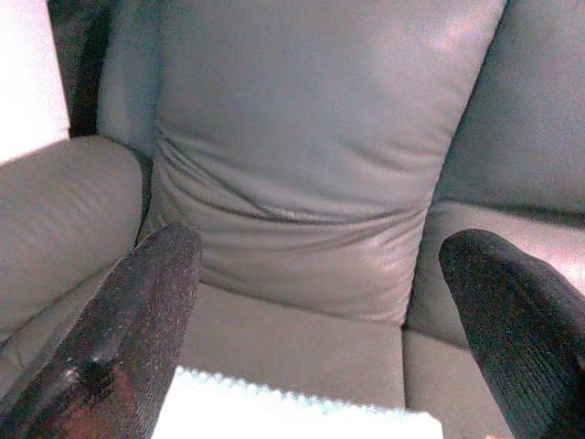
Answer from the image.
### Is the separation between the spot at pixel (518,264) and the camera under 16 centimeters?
yes

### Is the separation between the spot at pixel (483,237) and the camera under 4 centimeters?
no

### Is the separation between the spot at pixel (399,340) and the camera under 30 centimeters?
no

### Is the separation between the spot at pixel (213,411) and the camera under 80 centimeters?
yes

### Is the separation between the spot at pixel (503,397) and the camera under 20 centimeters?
yes

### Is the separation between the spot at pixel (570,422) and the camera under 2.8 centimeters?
no

